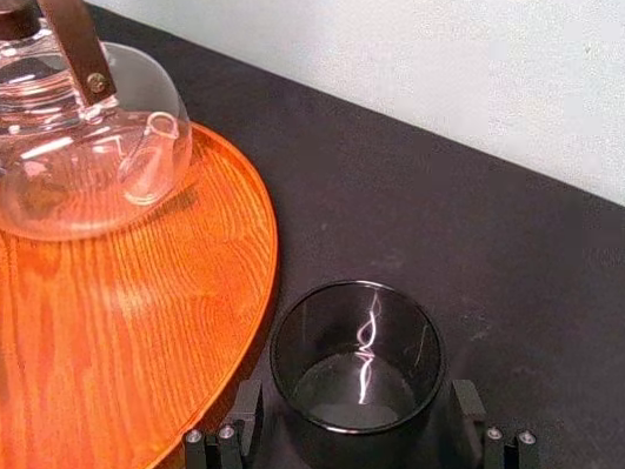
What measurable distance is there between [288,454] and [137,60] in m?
0.252

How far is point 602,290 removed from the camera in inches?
10.01

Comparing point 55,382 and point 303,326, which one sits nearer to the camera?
point 303,326

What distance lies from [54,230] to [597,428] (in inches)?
12.15

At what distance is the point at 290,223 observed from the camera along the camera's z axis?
1.010 feet

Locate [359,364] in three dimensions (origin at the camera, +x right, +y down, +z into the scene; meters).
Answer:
(0.023, 0.065, 0.225)

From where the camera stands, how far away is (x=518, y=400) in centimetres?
21.4

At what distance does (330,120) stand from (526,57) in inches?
6.27

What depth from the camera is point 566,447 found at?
0.197 metres

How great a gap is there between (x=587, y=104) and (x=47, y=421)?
1.137ft

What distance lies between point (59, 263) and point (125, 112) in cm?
10.3

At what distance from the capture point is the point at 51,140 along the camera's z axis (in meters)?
0.256

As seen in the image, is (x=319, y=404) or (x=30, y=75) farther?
(x=30, y=75)

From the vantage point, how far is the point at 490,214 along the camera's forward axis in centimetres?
30.3

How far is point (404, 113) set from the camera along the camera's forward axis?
0.380 meters

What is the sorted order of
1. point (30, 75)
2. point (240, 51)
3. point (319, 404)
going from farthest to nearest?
point (240, 51) → point (30, 75) → point (319, 404)

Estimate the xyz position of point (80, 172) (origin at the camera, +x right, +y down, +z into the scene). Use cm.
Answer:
(-12.7, -3.4, 26.3)

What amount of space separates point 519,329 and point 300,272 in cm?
12.8

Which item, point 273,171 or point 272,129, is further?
point 272,129

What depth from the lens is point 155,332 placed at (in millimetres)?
252

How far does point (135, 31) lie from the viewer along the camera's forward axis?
1.771ft

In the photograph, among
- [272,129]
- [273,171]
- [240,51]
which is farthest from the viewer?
[240,51]

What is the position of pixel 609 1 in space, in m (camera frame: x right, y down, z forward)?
(0.160, -0.126, 0.245)
